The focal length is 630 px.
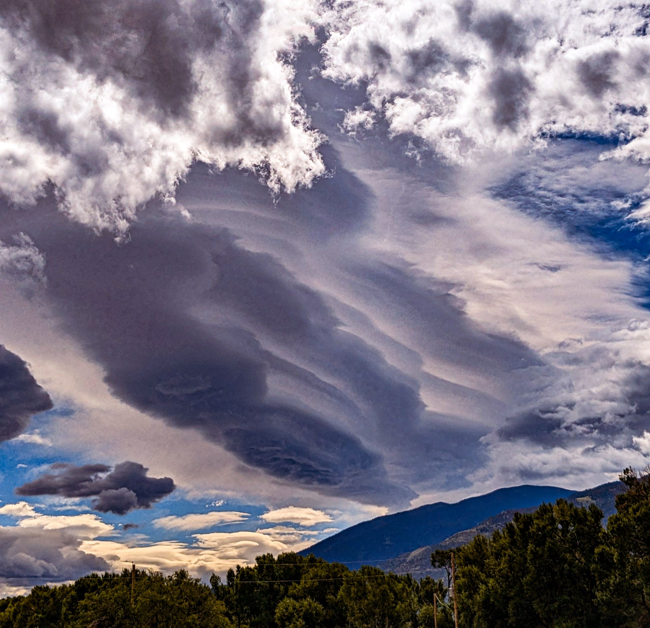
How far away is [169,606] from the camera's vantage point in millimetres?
74062

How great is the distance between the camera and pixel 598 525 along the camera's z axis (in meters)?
75.4

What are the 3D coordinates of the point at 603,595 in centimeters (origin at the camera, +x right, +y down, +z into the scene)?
(3056, 3085, 6938)

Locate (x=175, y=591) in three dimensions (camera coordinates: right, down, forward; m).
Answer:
(-17.93, 33.34, 76.00)

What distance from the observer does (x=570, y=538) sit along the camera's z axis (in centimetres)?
7656

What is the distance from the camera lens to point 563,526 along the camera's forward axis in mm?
78312

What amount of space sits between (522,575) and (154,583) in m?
45.7

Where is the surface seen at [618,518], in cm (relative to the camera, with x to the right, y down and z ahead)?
(3315, 2307, 7144)

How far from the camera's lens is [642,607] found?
222ft

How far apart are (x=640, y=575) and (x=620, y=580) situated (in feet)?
7.82

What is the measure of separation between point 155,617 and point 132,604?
3348 millimetres

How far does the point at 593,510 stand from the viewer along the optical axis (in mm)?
77562

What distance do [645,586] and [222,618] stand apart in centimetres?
4932

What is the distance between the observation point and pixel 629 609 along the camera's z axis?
6825 cm

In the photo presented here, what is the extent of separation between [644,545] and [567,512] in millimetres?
10629

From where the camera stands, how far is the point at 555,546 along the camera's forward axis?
76125mm

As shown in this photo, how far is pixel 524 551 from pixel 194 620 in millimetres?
41153

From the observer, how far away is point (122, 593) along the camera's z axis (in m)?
74.4
